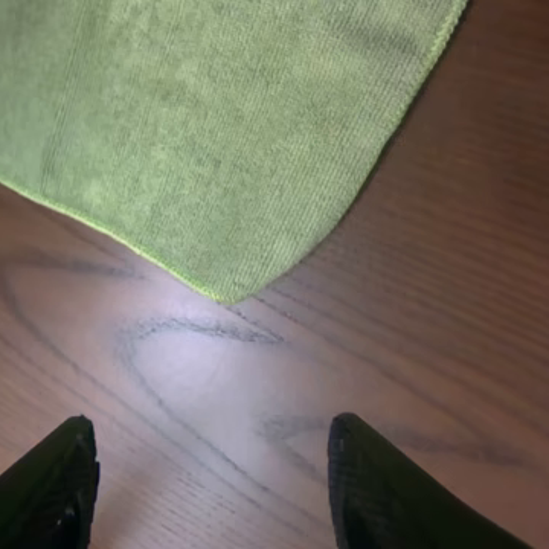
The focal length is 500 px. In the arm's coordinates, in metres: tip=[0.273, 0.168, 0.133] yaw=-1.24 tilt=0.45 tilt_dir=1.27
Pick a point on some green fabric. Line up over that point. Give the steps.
Green fabric: pixel (185, 119)
Where the gripper would land: (323, 299)
Error right in the image ≈ -0.068 m
Error up in the image ≈ 0.084 m
Image right, in the arm's axes = (cos(yaw), sin(yaw)) = (cos(-1.24), sin(-1.24)) = (0.325, -0.946)
Image up, in the arm's axes = (-sin(yaw), cos(yaw)) = (0.946, 0.325)
Move = error right × image right + error up × image up = -0.068 × (0.325, -0.946) + 0.084 × (0.946, 0.325) = (0.057, 0.092) m
New position = tip + move = (0.273, 0.168) + (0.057, 0.092) = (0.330, 0.260) m
Distance to move = √(0.057² + 0.092²) = 0.108 m
Lined up before the move (within 0.02 m)? 0.108 ≥ 0.02, so no
